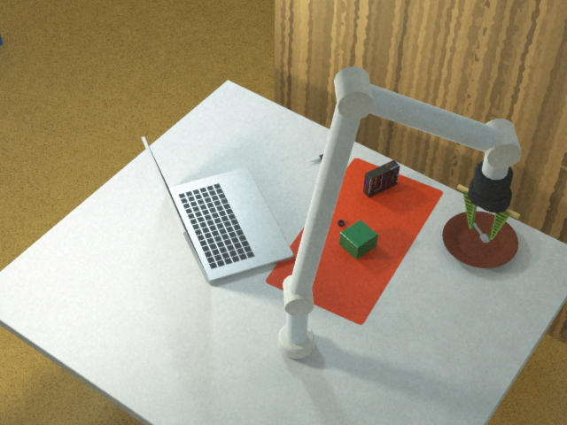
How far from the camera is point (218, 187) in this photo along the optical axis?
2.442 metres

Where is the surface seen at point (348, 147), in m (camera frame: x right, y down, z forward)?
(0.114, -0.114, 1.656)

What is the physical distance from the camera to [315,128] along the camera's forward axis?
2.617 meters

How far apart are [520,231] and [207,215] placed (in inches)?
30.92

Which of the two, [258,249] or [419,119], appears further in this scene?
[258,249]

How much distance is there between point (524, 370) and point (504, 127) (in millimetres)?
1415

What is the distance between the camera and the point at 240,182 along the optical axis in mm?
2455

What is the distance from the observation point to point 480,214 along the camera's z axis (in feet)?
7.828

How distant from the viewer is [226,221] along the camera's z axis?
7.748 ft

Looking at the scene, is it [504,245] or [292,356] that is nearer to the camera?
[292,356]

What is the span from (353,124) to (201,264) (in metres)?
0.699

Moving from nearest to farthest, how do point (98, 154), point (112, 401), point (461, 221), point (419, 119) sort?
point (419, 119), point (112, 401), point (461, 221), point (98, 154)

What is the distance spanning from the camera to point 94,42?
3951mm

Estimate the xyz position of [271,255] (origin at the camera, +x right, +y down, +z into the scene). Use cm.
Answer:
(-2.9, 10.4, 229.2)

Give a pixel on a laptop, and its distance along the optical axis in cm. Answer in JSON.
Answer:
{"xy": [226, 223], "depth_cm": 235.8}

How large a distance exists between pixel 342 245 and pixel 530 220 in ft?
2.282

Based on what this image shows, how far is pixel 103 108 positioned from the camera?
3.675 meters

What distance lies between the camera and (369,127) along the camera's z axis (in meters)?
2.890
